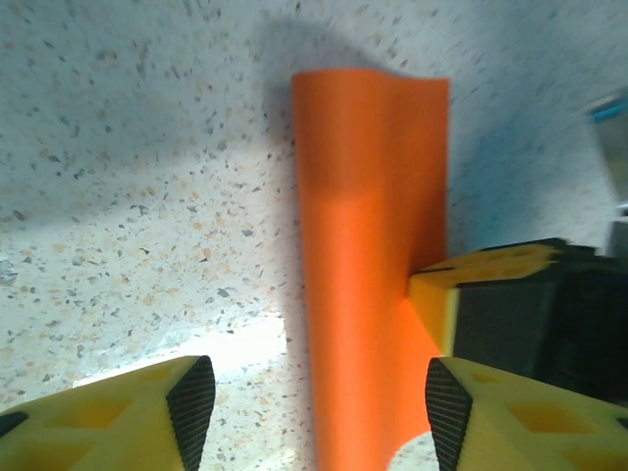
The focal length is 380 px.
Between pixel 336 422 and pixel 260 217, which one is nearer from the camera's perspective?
pixel 260 217

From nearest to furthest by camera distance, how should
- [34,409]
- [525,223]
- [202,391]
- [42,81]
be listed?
1. [34,409]
2. [202,391]
3. [42,81]
4. [525,223]

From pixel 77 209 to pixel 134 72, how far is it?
5.0 cm

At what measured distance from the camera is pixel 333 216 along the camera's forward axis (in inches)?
5.87

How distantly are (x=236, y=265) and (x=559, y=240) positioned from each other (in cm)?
14.4

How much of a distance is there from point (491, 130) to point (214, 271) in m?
0.155

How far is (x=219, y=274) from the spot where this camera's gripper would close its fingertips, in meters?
0.074

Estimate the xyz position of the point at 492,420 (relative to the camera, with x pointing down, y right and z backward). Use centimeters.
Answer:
(3.0, 2.9, -6.1)

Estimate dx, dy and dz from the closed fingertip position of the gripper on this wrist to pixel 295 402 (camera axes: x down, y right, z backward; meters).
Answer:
(0.046, -0.010, -0.090)

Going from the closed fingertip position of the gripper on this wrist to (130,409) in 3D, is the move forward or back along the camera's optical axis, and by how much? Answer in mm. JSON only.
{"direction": "back", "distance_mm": 28}

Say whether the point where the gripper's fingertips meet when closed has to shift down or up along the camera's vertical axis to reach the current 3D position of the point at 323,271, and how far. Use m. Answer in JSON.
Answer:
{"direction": "up", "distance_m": 0.019}

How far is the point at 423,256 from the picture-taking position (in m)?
0.194

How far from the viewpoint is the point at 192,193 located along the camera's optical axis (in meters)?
0.142

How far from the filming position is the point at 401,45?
0.165m

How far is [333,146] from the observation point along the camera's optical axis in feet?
0.462

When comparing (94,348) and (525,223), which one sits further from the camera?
(525,223)

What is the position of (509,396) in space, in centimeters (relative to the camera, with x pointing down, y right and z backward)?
(3.0, 3.6, -6.9)

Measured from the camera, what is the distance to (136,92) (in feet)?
0.419

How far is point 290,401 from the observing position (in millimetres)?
182

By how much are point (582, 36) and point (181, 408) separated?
263 mm

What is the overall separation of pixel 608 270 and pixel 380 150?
91 millimetres

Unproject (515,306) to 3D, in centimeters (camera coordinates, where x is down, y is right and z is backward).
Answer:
(2.7, 7.6, -14.3)

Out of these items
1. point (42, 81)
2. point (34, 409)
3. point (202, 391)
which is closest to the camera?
point (34, 409)

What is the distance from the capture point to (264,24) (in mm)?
140

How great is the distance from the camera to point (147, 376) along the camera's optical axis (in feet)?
0.254

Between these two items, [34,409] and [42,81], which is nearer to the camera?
[34,409]
